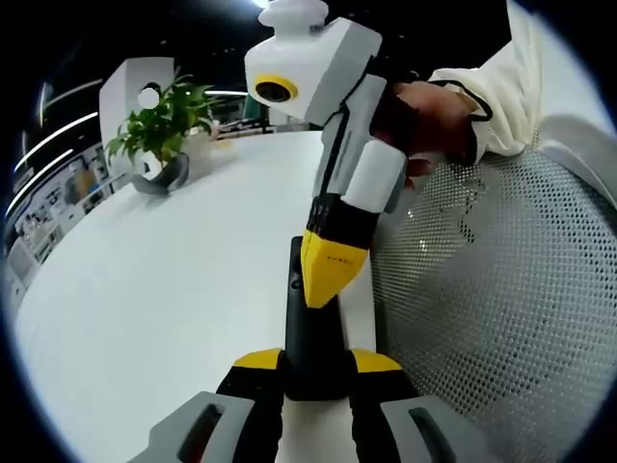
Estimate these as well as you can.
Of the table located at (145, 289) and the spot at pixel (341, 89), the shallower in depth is the spot at pixel (341, 89).
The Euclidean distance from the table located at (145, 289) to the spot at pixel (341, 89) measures 0.25 m.
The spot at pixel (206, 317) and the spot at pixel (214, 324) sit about 0.01 m from each other.
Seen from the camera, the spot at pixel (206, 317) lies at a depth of 0.14 m.
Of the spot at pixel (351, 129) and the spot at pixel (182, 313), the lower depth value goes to the spot at pixel (351, 129).
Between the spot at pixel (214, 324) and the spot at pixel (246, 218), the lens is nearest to the spot at pixel (214, 324).
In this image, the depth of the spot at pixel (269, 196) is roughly 0.32 m.
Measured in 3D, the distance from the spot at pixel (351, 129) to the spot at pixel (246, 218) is 0.22 m.
